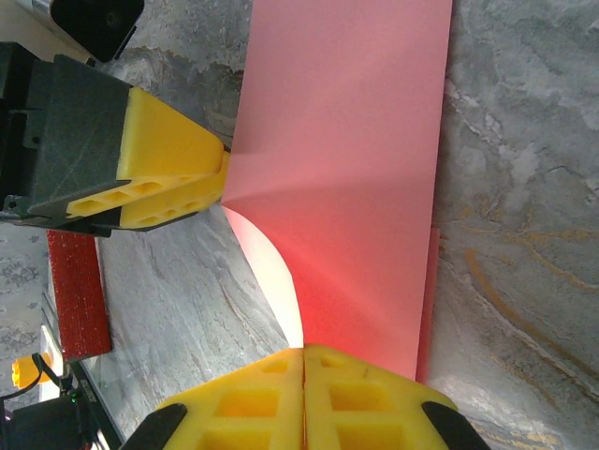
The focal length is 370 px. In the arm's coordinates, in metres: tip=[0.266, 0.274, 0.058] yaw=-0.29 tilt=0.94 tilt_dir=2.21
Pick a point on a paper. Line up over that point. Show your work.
Paper: pixel (333, 159)
Going straight down, the gripper lands at: (381, 340)
Gap right in the image ≈ -0.016 m
Gap up in the image ≈ 0.061 m
Image right, in the arm's axes = (cos(yaw), sin(yaw)) = (cos(-0.29), sin(-0.29)) = (0.958, -0.286)
Image up, in the arm's axes = (-sin(yaw), cos(yaw)) = (0.286, 0.958)
Move = gap right × image right + gap up × image up = -0.016 × (0.958, -0.286) + 0.061 × (0.286, 0.958) = (0.002, 0.063) m
New position = tip + move = (0.266, 0.274) + (0.002, 0.063) = (0.268, 0.337) m
Distance to move = √(0.002² + 0.063²) = 0.063 m
Lined up before the move (within 0.02 m)? 0.063 ≥ 0.02, so no
